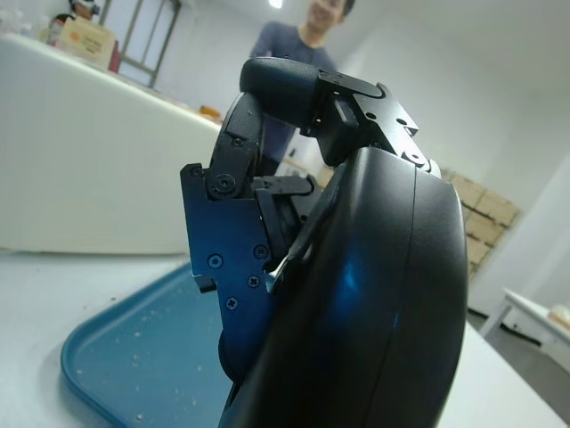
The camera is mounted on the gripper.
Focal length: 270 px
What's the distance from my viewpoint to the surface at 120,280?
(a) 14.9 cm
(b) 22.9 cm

b

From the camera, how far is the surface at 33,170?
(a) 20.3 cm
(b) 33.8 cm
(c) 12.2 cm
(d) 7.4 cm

a

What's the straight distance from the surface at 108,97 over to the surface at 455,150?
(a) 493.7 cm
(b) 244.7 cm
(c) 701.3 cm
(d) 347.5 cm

d

